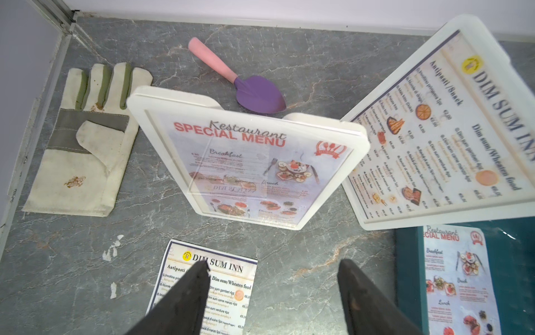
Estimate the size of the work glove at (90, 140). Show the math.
Physical size ~ 25.7 cm
Edges: (66, 214), (116, 64)
Apparent size = sqrt((116 - 66)**2 + (214 - 64)**2) = 158 px
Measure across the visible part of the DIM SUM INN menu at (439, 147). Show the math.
Physical size ~ 18.1 cm
Edges: (430, 40), (446, 223)
Apparent size = sqrt((446 - 430)**2 + (223 - 40)**2) = 184 px
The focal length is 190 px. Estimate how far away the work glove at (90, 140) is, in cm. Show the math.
Depth = focal length * physical size / apparent size = 190 * 25.7 / 158 = 30.9 cm
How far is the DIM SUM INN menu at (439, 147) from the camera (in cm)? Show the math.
Depth = focal length * physical size / apparent size = 190 * 18.1 / 184 = 18.7 cm
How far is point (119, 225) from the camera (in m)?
0.295
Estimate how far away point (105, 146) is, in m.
0.317
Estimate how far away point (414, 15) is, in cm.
43.5
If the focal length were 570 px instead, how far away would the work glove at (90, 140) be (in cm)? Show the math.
Depth = focal length * physical size / apparent size = 570 * 25.7 / 158 = 92.7 cm
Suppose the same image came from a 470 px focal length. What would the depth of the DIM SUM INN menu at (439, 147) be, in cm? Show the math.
Depth = focal length * physical size / apparent size = 470 * 18.1 / 184 = 46.2 cm
